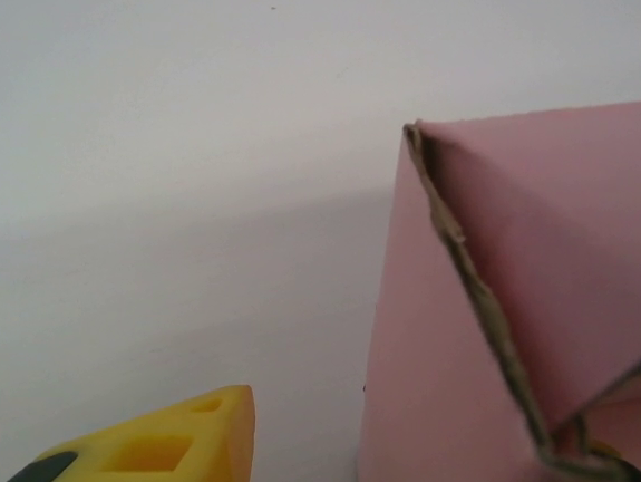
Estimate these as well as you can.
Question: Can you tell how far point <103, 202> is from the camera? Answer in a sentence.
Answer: Point <103, 202> lies at roughly 171mm from the camera.

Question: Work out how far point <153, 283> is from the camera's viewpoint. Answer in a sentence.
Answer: As far as I can tell, point <153, 283> is 151mm from the camera.

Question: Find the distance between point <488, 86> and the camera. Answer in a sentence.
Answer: From the viewpoint of this photo, point <488, 86> is 220mm away.

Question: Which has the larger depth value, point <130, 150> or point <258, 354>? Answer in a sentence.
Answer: Of point <130, 150> and point <258, 354>, the one sitting further away is point <130, 150>.

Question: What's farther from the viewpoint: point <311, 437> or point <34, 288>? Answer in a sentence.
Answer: Looking at point <311, 437> and point <34, 288>, the one further back is point <34, 288>.

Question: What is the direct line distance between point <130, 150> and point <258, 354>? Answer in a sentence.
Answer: The straight-line distance between point <130, 150> and point <258, 354> is 110mm.

